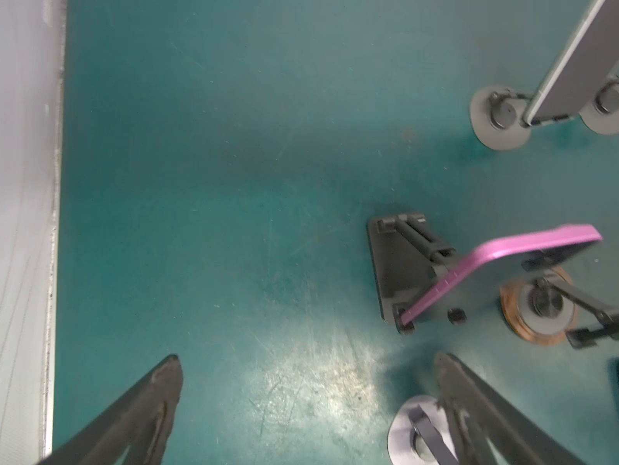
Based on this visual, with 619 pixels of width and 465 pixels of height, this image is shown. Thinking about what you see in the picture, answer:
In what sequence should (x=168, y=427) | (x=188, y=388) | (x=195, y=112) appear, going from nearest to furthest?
(x=168, y=427)
(x=188, y=388)
(x=195, y=112)

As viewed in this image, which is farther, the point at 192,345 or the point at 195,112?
the point at 195,112

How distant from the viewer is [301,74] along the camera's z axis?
322mm

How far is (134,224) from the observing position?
29.3cm

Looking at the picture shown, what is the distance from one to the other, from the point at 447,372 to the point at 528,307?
0.300m

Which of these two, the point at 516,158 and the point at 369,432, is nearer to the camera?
the point at 369,432

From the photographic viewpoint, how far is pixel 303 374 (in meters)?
0.293

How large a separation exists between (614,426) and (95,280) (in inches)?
24.08

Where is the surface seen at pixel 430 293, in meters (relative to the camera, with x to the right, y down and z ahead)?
(0.087, 0.040, 0.190)

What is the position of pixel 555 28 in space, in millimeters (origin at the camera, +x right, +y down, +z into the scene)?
(342, -265, 355)

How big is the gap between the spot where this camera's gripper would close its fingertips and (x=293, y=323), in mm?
207

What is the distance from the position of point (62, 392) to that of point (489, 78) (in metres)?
0.608

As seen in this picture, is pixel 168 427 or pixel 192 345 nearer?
pixel 168 427

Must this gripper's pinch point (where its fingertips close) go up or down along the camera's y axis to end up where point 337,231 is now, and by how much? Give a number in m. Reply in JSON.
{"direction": "up", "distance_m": 0.049}

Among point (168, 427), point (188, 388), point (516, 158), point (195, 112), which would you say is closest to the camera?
point (168, 427)

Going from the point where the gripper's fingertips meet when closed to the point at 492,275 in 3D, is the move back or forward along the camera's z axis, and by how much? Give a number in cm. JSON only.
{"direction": "forward", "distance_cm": 6.6}

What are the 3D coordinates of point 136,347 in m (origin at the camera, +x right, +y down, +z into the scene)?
(-0.185, 0.115, 0.283)

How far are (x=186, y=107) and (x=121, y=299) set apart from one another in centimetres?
21.7

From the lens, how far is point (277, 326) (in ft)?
0.969

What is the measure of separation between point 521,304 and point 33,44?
2.131 feet

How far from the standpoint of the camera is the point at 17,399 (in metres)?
0.275

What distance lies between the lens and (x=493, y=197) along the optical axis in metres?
0.327

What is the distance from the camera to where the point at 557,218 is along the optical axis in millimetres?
330

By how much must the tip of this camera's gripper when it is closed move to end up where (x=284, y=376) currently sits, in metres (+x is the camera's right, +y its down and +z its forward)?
(-0.026, 0.099, 0.196)

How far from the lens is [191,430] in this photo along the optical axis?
28.0cm

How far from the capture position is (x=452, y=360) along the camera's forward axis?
9.3 centimetres

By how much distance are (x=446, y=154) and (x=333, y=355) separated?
0.266 m
